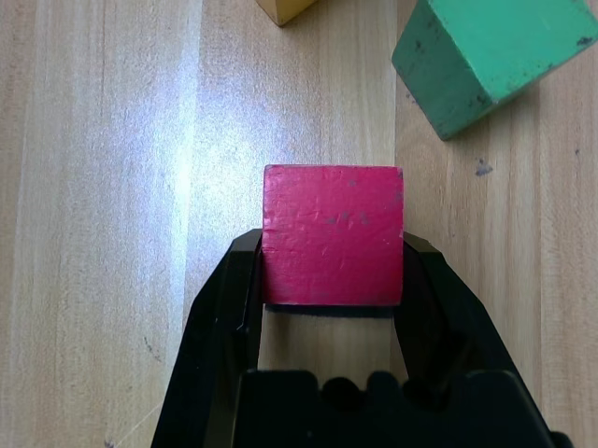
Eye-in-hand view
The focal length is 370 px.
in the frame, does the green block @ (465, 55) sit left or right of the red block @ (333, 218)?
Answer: right
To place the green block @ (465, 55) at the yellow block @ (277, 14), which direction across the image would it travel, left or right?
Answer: left
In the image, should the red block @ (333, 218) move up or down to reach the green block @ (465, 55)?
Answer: up
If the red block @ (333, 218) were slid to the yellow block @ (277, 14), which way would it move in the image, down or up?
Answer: up
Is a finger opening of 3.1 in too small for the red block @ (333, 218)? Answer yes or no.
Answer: No
